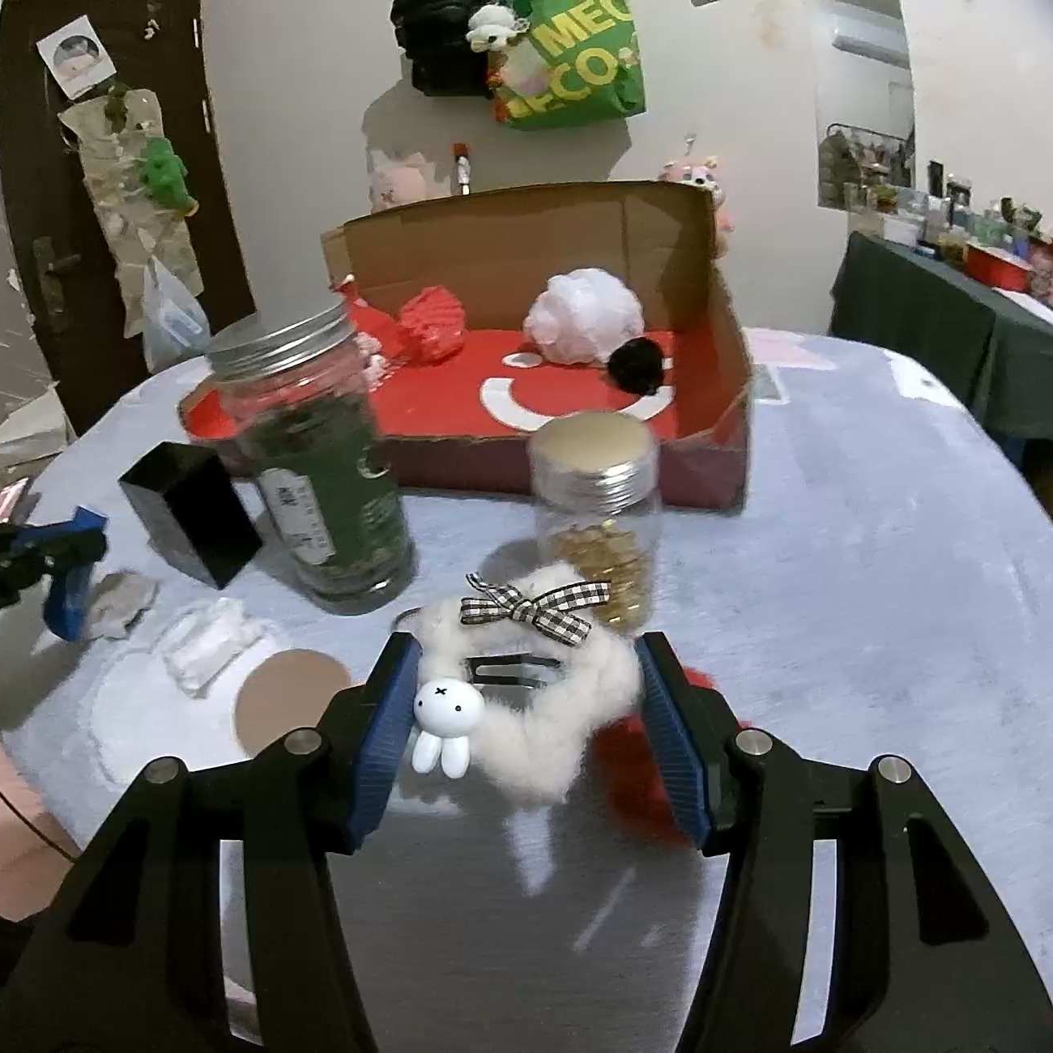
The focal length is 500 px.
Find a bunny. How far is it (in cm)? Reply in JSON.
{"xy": [449, 707], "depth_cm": 10.1}
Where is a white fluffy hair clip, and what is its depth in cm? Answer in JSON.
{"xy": [530, 751], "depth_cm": 10.2}
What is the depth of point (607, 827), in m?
0.13
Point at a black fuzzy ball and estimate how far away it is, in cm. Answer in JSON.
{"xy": [638, 364], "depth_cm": 31.2}
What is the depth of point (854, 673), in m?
0.15
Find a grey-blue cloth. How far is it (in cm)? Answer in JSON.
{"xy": [890, 598], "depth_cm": 17.3}
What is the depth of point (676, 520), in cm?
22.9
